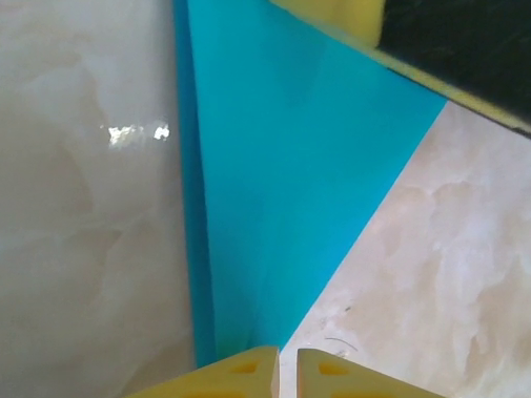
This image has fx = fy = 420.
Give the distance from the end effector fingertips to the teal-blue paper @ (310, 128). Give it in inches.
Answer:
2.2
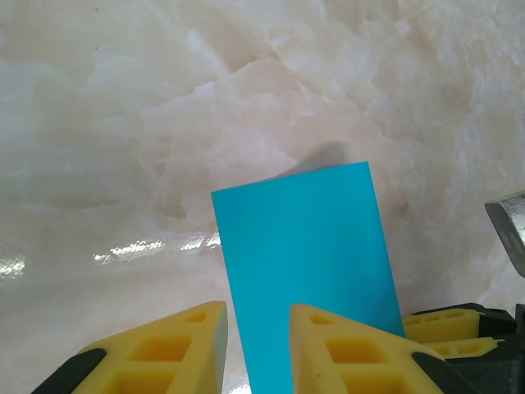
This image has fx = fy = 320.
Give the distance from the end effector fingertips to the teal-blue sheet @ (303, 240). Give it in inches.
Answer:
2.6
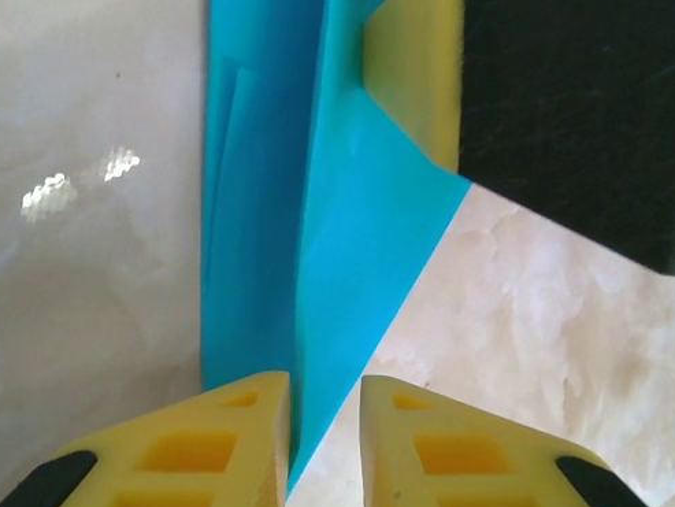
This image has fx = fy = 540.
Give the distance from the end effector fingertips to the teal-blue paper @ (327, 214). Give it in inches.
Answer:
1.5
